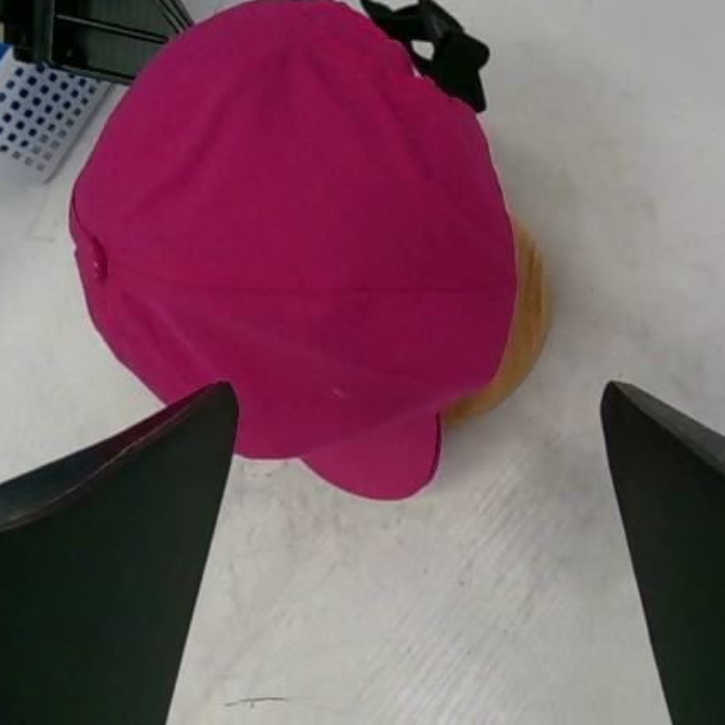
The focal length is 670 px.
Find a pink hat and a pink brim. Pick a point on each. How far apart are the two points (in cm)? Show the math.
Pink hat: pixel (290, 217), depth ≈ 19.3 cm
Pink brim: pixel (389, 464), depth ≈ 32.1 cm
Offset in the image plane ≈ 10.1 cm
Depth offset = 32.1 - 19.3 = 12.8 cm
Total distance = √(offset in the image plane² + depth offset²) = √(10.1² + 12.8²) = 16.3 cm
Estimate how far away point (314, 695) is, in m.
0.39
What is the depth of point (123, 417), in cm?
47.0
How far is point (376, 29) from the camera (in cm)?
21.9
